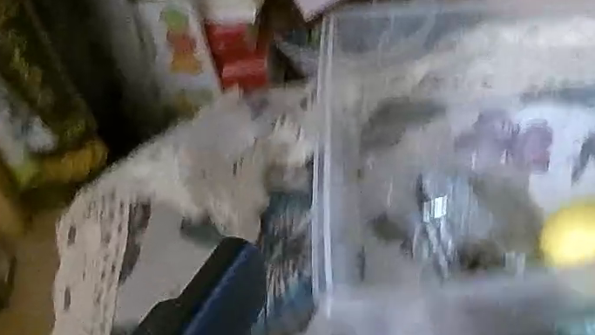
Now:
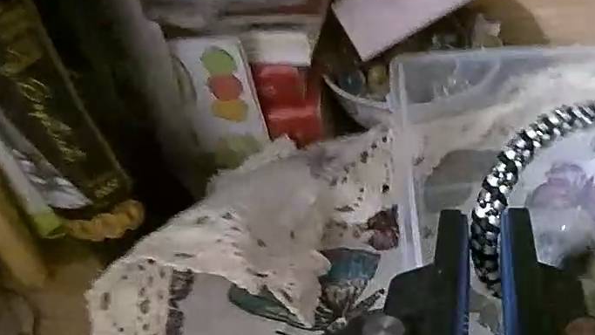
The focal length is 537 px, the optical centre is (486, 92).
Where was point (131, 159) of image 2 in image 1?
[95, 103]
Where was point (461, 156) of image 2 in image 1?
[396, 105]
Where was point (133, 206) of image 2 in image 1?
[97, 144]
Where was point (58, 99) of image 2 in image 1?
[33, 49]
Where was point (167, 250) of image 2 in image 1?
[125, 185]
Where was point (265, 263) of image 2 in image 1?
[207, 194]
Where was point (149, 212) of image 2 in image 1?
[111, 151]
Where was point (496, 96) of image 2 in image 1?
[429, 50]
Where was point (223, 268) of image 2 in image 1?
[172, 200]
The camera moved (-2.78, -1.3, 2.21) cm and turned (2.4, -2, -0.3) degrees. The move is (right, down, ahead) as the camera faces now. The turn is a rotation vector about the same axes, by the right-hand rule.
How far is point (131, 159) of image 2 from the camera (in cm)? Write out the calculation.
Same point in image 1: (95, 103)
Lens distortion: too large to triangulate
Depth by eye: about 17.9 cm
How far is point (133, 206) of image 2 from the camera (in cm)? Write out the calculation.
Same point in image 1: (97, 144)
Lens distortion: too large to triangulate
Depth by eye: about 17.9 cm
